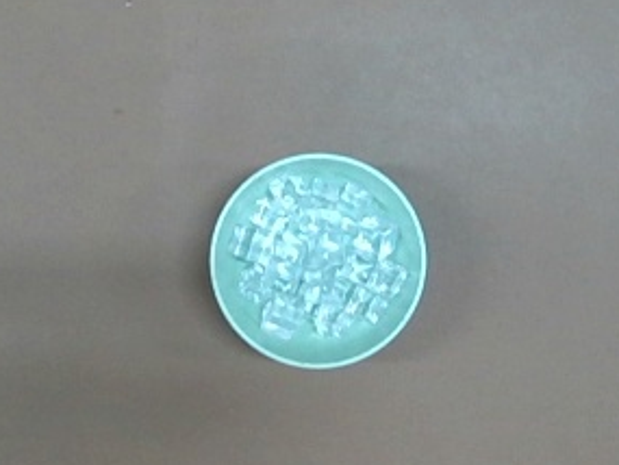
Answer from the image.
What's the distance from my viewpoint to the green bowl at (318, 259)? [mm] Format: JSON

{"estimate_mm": 551}

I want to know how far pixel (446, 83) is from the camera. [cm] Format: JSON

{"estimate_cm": 56.5}

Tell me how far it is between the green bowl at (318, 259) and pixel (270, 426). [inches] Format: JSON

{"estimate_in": 5.0}

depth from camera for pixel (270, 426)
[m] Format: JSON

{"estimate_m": 0.586}

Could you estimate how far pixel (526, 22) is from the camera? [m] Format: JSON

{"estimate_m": 0.561}

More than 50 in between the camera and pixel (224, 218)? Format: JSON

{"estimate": false}

